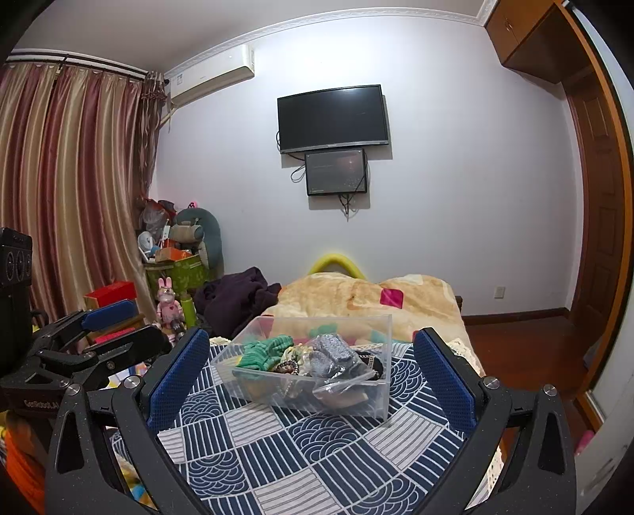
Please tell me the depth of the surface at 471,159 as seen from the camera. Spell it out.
four feet
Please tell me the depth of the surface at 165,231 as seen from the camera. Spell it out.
six feet
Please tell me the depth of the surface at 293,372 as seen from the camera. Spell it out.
one foot
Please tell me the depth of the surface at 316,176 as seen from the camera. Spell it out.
five feet
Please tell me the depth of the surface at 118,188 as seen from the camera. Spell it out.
five feet
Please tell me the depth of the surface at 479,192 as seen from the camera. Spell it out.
four feet
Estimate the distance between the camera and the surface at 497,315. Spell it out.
five feet
